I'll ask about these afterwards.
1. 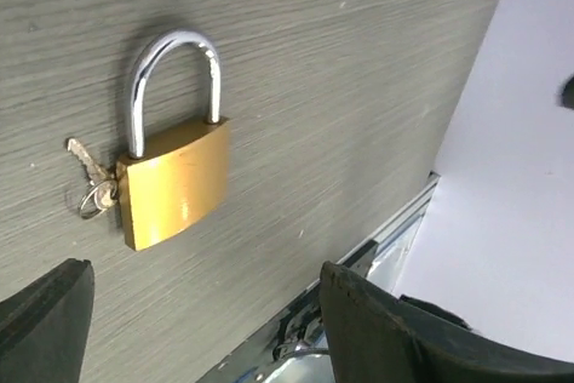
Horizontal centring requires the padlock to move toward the right.
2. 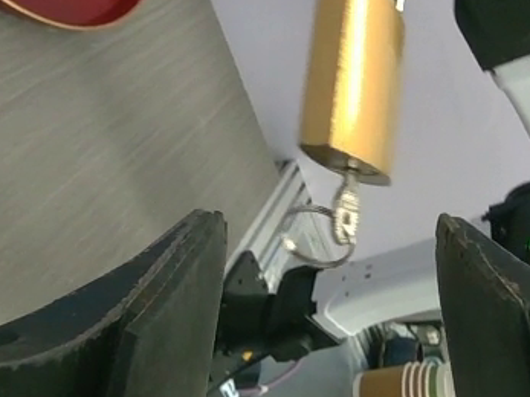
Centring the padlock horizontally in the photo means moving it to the left.
